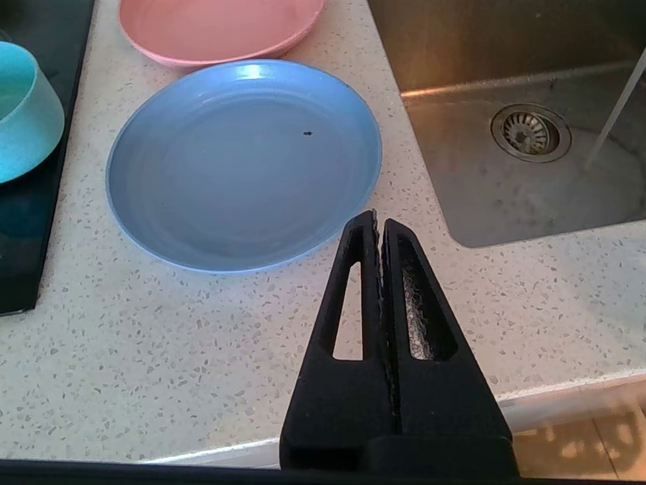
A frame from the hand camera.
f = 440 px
The real-world distance between the spot at x=546, y=384 and the blue plate @ x=243, y=162 is approximately 10.4 inches.
The range from the camera to the blue plate @ x=243, y=162 is 13.7 inches.
Of the spot at x=241, y=48 and the spot at x=607, y=295, the one with the larger depth is the spot at x=241, y=48.
From the lens, the spot at x=102, y=335 is about 11.3 inches away.
Seen from the camera, the spot at x=282, y=71 lies at a depth of 14.5 inches.
The distance from the camera to the spot at x=89, y=417 is 10.3 inches.
From the viewpoint of this photo, the spot at x=546, y=384 is 10.1 inches away.
